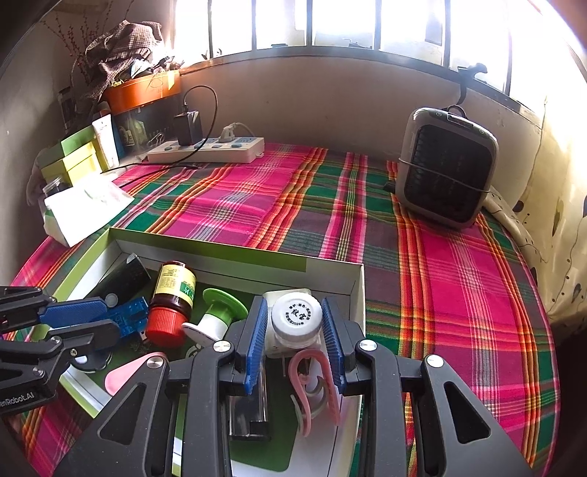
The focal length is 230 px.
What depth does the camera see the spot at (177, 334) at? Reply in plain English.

The depth is 11.7 cm.

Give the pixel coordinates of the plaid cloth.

(257, 198)

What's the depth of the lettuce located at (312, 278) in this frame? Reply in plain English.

I can't find the lettuce in this picture.

